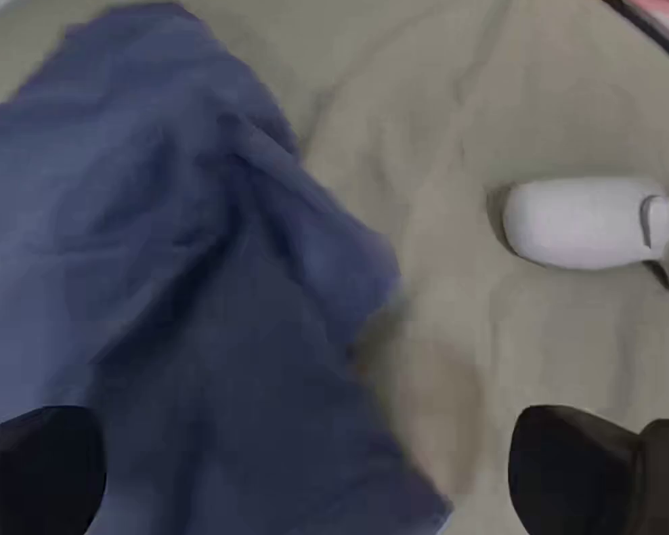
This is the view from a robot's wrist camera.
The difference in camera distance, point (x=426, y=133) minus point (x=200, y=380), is 6 cm.
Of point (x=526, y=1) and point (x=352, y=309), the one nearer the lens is point (x=352, y=309).
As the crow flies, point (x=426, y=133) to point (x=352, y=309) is 10 cm.
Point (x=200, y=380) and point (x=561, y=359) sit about 13 cm from each other.
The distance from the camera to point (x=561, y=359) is 12 cm.
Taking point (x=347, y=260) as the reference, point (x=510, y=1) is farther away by 10 cm.
